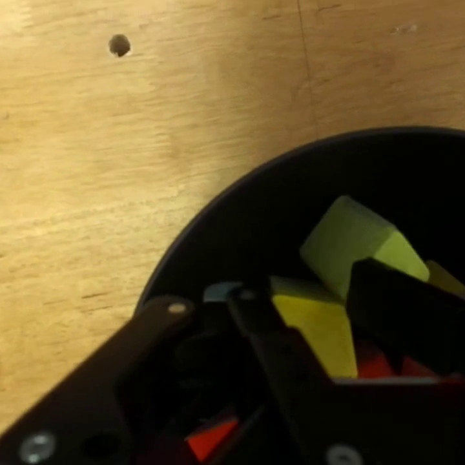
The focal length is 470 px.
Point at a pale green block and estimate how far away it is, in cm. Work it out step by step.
Location: (354, 236)
Endpoints: (331, 290), (395, 226)
Span in pixels = √((395 - 331)² + (290 - 226)²) = 91 px
Physical span ≈ 2.9 cm
Depth = focal length · physical span / span in pixels = 470 · 2.9 / 91 = 15.0 cm
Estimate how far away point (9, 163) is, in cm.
21.6
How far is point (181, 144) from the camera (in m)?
0.208
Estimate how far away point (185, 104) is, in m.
0.207
